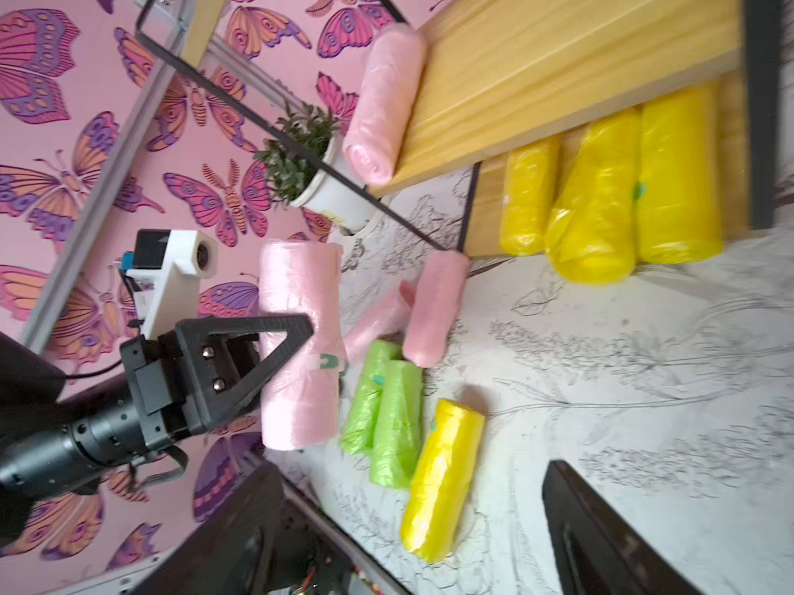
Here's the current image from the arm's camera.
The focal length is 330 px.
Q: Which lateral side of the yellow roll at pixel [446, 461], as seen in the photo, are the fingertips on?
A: left
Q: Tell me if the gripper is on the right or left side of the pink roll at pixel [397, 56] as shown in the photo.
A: right
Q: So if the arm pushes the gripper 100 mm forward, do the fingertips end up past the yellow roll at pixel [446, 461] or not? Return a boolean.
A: false
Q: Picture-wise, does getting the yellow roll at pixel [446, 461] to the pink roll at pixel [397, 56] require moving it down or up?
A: up
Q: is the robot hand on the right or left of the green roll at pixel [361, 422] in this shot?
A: right
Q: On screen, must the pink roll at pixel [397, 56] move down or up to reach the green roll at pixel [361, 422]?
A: down
